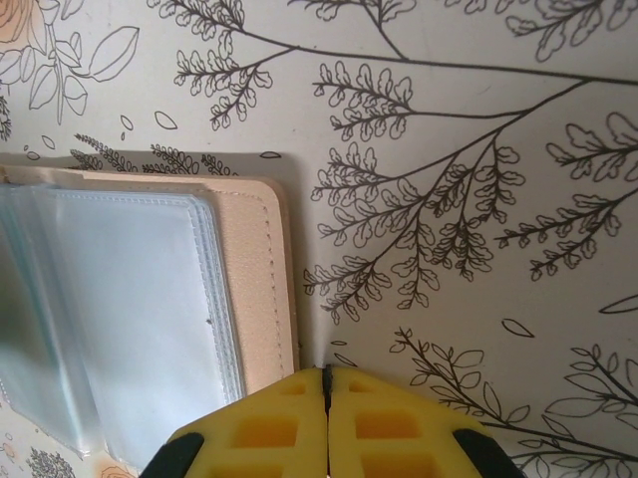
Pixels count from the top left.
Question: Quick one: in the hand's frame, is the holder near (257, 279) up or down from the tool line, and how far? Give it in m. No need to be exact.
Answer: 0.03 m up

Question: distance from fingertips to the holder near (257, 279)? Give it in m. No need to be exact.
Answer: approx. 0.03 m

